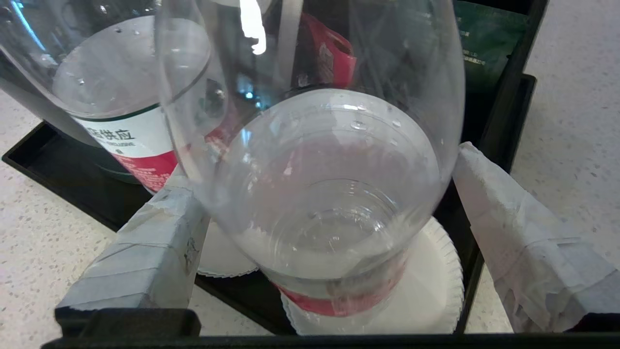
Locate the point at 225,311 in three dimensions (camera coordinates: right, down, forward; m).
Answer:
(-0.052, 0.083, 0.189)

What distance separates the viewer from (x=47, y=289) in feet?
0.56

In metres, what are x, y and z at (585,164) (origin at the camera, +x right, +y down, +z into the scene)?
(0.198, -0.008, 0.220)

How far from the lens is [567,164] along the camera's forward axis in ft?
0.73

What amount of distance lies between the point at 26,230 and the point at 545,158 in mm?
354

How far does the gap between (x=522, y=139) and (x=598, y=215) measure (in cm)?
7.0

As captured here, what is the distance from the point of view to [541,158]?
0.747 ft

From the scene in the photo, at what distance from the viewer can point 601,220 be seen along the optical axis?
0.20 meters

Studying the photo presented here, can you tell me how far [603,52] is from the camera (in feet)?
0.88

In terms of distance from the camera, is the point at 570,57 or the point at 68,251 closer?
the point at 68,251

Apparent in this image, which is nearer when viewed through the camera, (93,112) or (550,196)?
(93,112)

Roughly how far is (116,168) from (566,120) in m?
0.33

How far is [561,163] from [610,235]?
2.18 inches

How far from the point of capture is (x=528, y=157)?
0.23m

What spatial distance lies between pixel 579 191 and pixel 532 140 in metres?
0.05

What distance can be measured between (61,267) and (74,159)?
0.09 m

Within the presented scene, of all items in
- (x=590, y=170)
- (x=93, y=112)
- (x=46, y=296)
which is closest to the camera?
(x=93, y=112)

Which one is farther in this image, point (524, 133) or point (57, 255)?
point (524, 133)

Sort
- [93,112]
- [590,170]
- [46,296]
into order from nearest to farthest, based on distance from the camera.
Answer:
[93,112] → [46,296] → [590,170]

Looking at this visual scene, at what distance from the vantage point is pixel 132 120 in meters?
0.12

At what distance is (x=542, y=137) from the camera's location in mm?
236

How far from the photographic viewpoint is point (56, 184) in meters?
0.21

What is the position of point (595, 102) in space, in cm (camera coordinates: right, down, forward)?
(22.7, -5.8, 24.3)
